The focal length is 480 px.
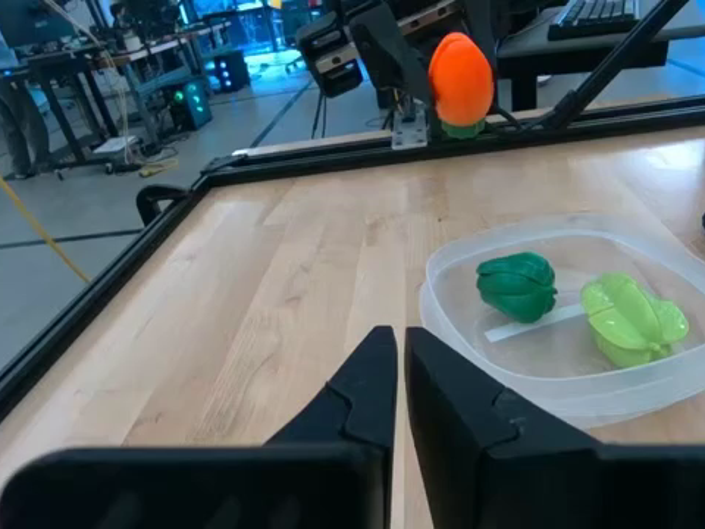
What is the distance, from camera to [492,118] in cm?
71.0

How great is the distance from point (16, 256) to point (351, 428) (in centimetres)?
311.9

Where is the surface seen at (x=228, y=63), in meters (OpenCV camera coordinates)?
(-1.173, -1.895, 4.514)

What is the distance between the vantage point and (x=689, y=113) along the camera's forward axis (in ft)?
1.978

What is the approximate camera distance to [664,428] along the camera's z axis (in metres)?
0.255

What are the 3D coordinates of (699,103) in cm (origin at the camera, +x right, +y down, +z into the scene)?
(46.3, -21.4, 62.2)

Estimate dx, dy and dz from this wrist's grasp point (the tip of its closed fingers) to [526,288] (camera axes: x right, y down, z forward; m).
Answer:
(0.107, -0.003, 0.214)

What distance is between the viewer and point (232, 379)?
0.356 metres

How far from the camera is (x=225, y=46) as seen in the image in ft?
14.767

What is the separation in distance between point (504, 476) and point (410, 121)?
0.713m

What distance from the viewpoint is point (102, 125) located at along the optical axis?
3.793 m

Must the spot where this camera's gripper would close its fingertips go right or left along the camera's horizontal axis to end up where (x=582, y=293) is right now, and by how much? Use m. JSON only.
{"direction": "right", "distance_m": 0.140}

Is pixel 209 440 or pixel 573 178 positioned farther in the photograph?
pixel 573 178

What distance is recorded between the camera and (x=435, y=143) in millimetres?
679

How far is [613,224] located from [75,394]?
0.487 meters

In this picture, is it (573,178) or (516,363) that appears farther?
(573,178)

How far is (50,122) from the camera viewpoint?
13.284 ft

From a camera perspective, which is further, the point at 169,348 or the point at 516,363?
the point at 169,348

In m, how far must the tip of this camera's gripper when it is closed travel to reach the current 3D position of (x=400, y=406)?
0.208

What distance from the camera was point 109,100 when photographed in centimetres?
380.0

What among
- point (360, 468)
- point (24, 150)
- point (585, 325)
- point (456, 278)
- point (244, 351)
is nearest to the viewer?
point (360, 468)

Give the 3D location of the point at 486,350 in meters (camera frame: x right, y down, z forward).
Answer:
(0.095, 0.061, 0.332)

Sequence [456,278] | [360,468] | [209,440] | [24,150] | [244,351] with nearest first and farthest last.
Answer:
[360,468]
[209,440]
[244,351]
[456,278]
[24,150]

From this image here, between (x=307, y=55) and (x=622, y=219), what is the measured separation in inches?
12.82

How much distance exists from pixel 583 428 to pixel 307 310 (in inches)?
9.13

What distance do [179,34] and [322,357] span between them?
4.279m

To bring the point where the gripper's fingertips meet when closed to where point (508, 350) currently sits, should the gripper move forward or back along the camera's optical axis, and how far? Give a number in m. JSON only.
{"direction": "forward", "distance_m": 0.219}
